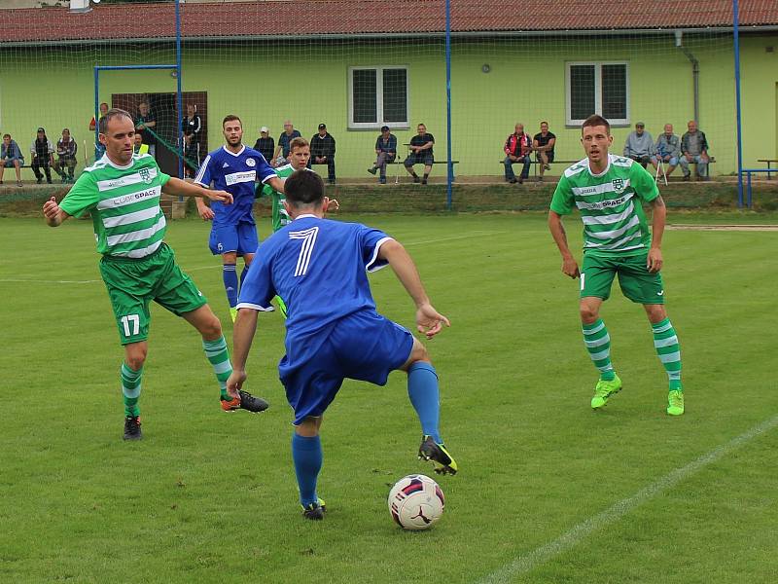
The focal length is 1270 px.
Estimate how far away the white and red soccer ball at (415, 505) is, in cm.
621.9
